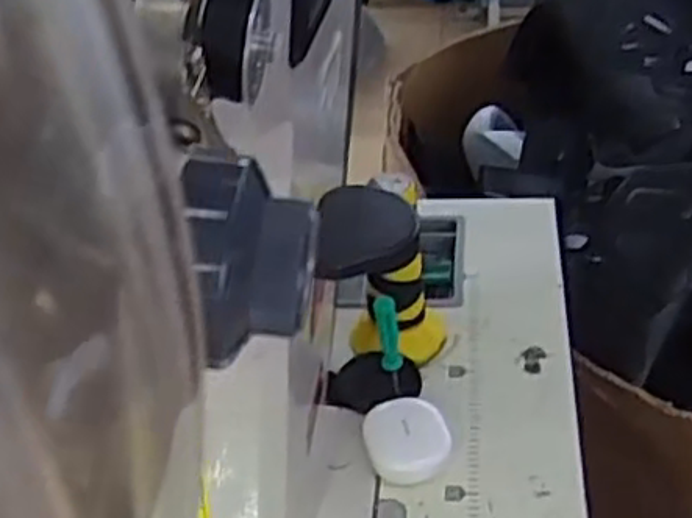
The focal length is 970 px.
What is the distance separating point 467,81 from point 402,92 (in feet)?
0.248

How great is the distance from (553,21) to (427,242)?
0.373 metres

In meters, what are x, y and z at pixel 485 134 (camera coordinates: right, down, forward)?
(0.151, -0.135, 1.055)

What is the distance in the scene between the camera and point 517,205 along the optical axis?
2.514 feet

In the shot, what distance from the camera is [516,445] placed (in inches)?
22.07

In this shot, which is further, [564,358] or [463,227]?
[463,227]

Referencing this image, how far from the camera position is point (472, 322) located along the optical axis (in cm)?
65.3

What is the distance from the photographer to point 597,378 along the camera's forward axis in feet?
2.292

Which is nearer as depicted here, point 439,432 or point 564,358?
point 439,432

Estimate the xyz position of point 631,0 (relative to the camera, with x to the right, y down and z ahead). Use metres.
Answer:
(0.272, -0.246, 0.921)

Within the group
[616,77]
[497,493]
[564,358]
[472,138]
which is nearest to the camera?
[497,493]

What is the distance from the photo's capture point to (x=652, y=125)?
2.990 feet

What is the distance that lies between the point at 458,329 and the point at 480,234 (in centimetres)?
11.3

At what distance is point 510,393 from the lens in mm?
598

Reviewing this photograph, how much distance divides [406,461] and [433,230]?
249 mm

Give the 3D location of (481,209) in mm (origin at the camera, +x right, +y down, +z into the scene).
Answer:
(107, -39, 762)

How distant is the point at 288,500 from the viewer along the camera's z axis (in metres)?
0.536

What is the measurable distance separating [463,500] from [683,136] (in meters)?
0.515

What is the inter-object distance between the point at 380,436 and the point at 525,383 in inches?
4.17

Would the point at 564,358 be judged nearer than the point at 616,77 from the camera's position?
Yes

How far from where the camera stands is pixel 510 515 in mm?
521

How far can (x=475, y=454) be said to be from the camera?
0.554 metres

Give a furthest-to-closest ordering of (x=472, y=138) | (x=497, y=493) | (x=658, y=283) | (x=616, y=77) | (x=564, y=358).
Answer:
(x=472, y=138) → (x=616, y=77) → (x=658, y=283) → (x=564, y=358) → (x=497, y=493)
